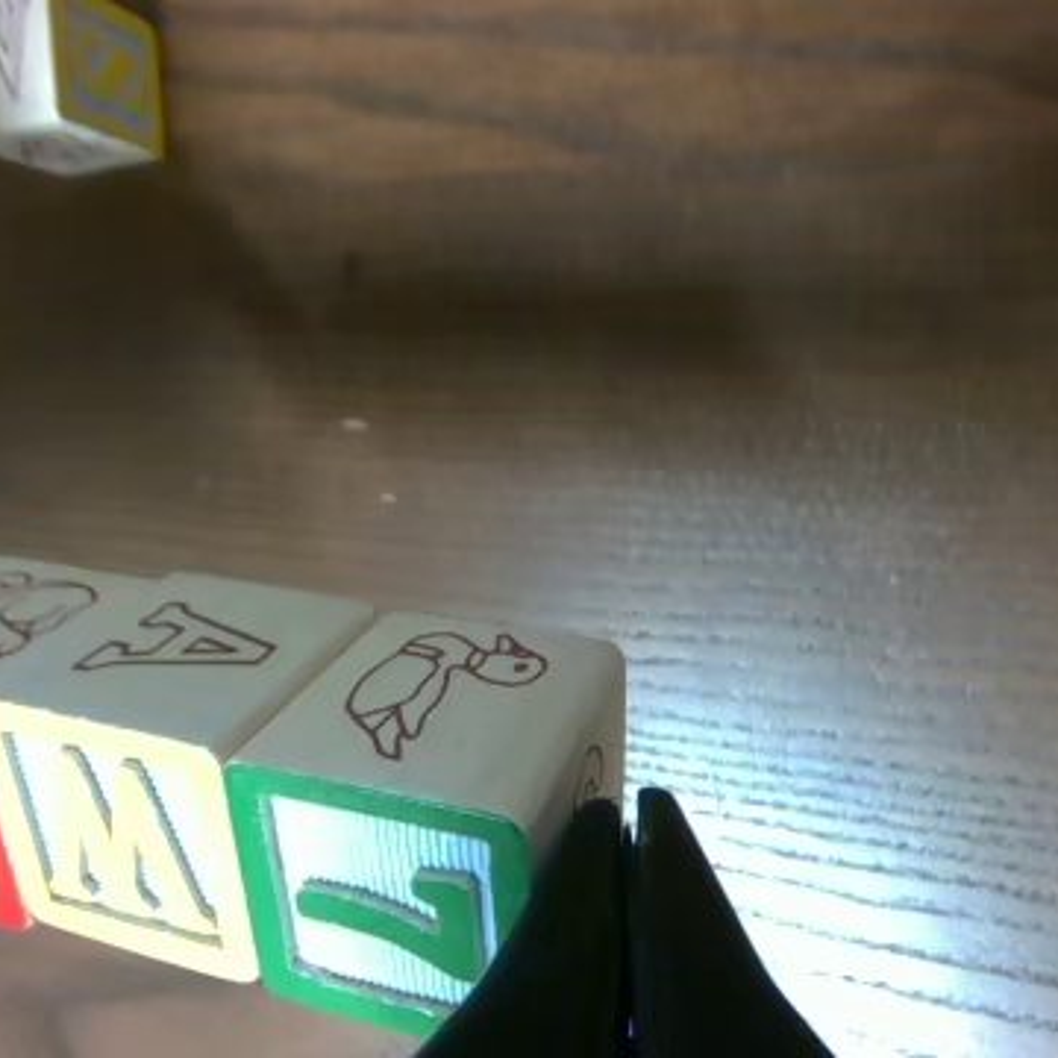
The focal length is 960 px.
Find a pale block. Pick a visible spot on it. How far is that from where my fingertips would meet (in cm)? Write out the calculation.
Where the fingertips would meet: at (597, 875), depth ≈ 9.5 cm
Pale block: at (110, 736), depth ≈ 9.1 cm
Forward = object depth - fingertip depth = 9.1 - 9.5 = -0.4 cm
Right of the fingertips ≈ -4.7 cm
Down from the fingertips ≈ -1.5 cm
Total distance = sqrt(forward^2 + right^2 + down^2) = sqrt((-0.4)^2 + (-4.7)^2 + (-1.5)^2) = 4.9 cm
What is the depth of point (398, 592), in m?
0.21
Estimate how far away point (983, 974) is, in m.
0.18
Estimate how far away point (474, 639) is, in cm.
10.7
